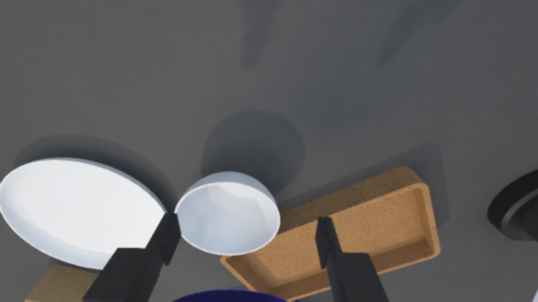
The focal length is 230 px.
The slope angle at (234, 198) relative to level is 0°.
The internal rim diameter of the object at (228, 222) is 3 inches.
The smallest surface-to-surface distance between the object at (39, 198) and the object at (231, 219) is 1 inch.
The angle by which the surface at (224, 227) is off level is 57°.
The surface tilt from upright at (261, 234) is 16°.
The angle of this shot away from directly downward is 31°.
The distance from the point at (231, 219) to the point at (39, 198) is 7 inches.
